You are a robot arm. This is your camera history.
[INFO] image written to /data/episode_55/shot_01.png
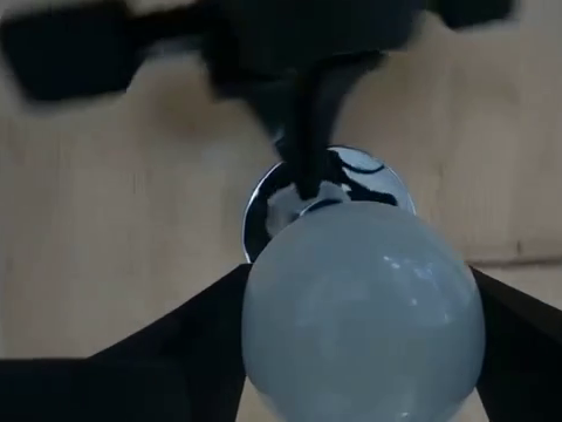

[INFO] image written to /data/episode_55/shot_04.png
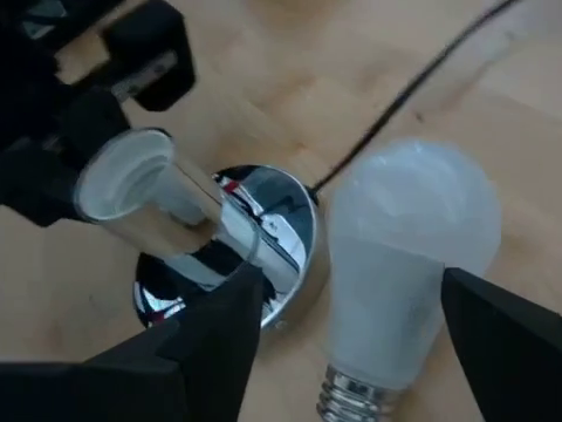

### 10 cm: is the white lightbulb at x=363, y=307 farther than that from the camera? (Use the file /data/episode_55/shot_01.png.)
No.

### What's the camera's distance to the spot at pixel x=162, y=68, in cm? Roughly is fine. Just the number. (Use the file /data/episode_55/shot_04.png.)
24

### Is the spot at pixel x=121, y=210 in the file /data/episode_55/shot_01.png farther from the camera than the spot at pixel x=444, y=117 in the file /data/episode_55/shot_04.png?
Yes.

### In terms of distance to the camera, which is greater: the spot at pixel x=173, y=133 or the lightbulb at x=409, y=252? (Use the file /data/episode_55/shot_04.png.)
spot at pixel x=173, y=133

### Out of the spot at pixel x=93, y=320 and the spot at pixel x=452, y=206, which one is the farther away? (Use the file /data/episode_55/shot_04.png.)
spot at pixel x=93, y=320

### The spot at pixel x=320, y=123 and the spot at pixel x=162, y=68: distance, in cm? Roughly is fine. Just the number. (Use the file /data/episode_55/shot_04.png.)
10

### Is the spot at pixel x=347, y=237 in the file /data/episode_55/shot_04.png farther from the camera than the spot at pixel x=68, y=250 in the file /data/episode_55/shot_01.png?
No.

